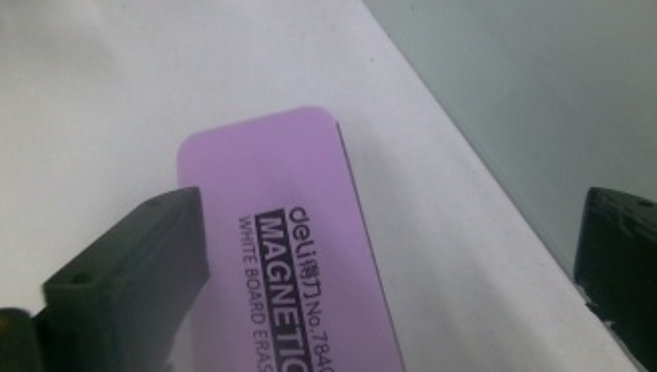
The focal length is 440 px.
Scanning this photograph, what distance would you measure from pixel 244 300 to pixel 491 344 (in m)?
0.073

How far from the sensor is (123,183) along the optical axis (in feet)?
0.542

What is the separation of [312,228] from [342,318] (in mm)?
25

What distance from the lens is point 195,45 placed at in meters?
0.193

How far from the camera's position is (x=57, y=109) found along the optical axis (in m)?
0.184

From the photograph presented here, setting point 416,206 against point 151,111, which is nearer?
point 416,206

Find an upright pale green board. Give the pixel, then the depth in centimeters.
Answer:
(577,67), 11.4 centimeters

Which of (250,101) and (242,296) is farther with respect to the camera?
(250,101)

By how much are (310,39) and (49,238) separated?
125mm

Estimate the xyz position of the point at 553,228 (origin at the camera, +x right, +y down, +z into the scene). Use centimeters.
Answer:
(7.1, 1.3, 13.4)

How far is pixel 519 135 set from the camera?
0.136 meters

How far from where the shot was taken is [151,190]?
16.3cm

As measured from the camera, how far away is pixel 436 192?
15.1 centimetres

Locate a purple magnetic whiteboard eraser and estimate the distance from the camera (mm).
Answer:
(278, 230), 121 mm

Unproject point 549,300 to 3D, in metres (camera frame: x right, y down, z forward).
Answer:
(0.068, 0.035, 0.131)

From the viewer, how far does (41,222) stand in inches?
6.37

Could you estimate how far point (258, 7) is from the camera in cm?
19.9

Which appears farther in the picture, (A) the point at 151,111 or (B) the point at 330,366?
(A) the point at 151,111

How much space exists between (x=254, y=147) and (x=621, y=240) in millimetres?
97
